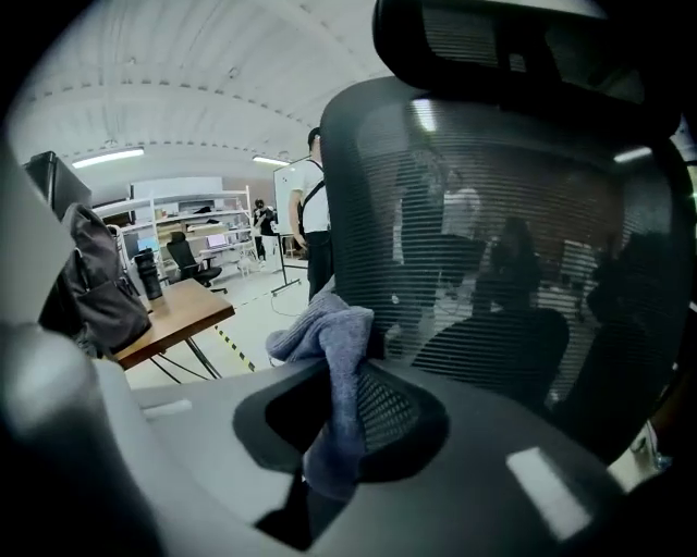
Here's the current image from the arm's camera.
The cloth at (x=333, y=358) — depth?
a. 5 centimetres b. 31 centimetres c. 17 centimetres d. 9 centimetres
d

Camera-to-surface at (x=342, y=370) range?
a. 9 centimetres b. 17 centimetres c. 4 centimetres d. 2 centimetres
a

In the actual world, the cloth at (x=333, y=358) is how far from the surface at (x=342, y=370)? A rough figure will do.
1 centimetre.

